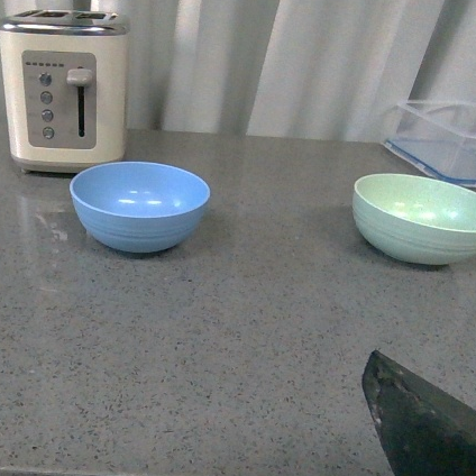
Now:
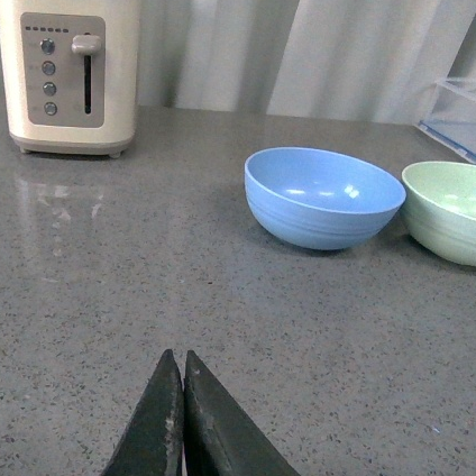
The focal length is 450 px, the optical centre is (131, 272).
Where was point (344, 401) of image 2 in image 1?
[300, 371]
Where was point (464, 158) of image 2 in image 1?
[422, 172]
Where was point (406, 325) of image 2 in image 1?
[358, 312]
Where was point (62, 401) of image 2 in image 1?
[62, 374]
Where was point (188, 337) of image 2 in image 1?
[169, 324]
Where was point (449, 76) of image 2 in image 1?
[409, 99]
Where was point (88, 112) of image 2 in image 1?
[82, 136]
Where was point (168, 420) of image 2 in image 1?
on the gripper
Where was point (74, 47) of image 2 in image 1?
[69, 80]
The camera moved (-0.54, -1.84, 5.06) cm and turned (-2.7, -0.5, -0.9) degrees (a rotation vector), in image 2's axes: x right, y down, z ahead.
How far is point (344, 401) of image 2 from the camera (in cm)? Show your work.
Same point in image 1: (300, 371)
Lens distortion: small
With the camera's turn undone = (300, 371) rotated by (2.7, 0.5, 0.9) degrees = (301, 352)
Parallax in y = 352 - 401 = -49 px
Pixels from centre = 352 - 272 = 80 px
Depth = (focal length * move down - pixels from centre * move ahead) / parallax = (450 * (-1.84) - 80 * 5.06) / (-49) = (-828 - 404.8) / (-49) = -1232.8 / (-49) = 25.2 cm
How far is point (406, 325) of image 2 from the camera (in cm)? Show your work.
Same point in image 1: (358, 312)
Lens distortion: small
With the camera's turn undone = (358, 312) rotated by (2.7, 0.5, 0.9) degrees = (362, 294)
Parallax in x = 362 - 406 = -44 px
Pixels from centre = 362 - 131 = 231 px
Depth = (focal length * move right - pixels from centre * move ahead) / parallax = (450 * (-0.54) - 231 * 5.06) / (-44) = (-243 - 1168.86) / (-44) = -1411.86 / (-44) = 32.1 cm
